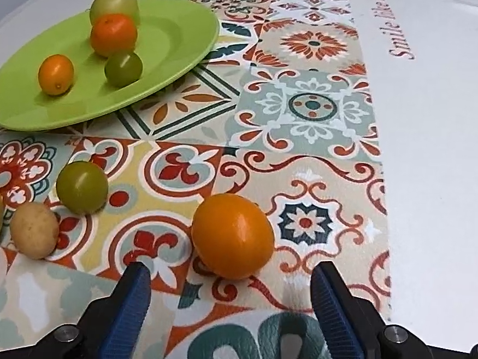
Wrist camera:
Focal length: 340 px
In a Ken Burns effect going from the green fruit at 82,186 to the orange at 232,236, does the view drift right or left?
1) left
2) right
2) right
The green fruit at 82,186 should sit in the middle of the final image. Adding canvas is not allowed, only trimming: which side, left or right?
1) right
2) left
1) right
